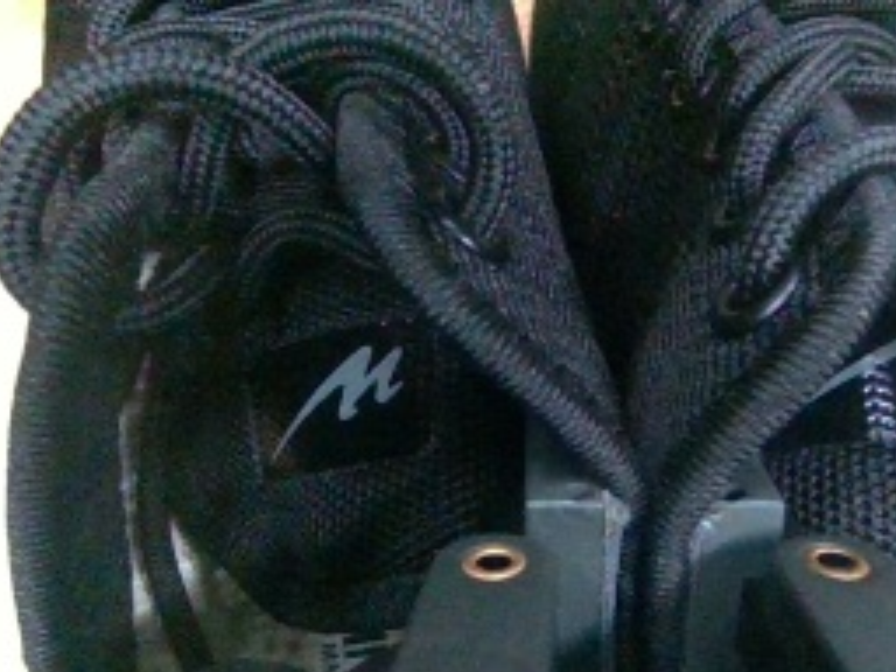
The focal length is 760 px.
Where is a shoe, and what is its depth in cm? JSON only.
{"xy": [274, 229], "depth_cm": 9.4}
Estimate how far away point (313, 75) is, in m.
0.089
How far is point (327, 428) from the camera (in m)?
0.098
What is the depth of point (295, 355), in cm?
9.8
